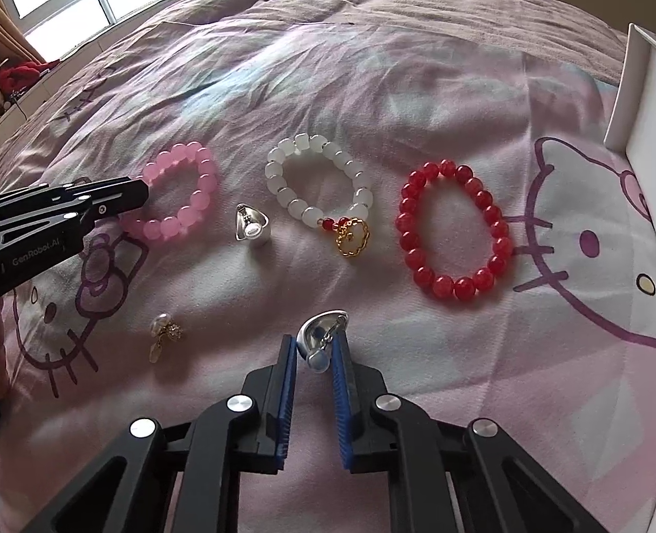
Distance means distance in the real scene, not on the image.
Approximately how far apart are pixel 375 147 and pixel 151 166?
15.4cm

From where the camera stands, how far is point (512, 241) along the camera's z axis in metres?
0.131

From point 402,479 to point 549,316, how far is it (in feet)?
0.324

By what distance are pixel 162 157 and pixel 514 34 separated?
394mm

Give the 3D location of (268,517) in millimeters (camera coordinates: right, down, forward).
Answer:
(-23, 102, 96)

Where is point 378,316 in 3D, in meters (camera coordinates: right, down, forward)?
(0.022, 0.021, 0.133)

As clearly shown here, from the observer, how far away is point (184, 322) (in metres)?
0.144

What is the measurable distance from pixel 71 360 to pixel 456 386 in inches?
7.87

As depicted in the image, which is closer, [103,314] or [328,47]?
[103,314]

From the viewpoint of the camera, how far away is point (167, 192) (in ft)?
0.589

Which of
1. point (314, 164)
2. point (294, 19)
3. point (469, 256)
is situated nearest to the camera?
point (469, 256)

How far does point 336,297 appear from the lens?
14.1 centimetres

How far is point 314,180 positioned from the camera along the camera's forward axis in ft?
0.552

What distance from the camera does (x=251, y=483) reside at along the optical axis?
0.106 meters

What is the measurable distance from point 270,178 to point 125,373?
0.441ft

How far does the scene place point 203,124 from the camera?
203 millimetres

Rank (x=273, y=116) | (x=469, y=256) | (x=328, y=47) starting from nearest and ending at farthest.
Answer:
(x=469, y=256), (x=273, y=116), (x=328, y=47)

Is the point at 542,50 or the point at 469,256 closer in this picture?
the point at 469,256

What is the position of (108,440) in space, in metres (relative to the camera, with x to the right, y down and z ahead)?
(-0.111, 0.090, 0.114)

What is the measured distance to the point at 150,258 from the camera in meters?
0.161

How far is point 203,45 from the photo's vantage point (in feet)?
0.910

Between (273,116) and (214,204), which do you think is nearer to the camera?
(214,204)

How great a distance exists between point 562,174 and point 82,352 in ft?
0.959
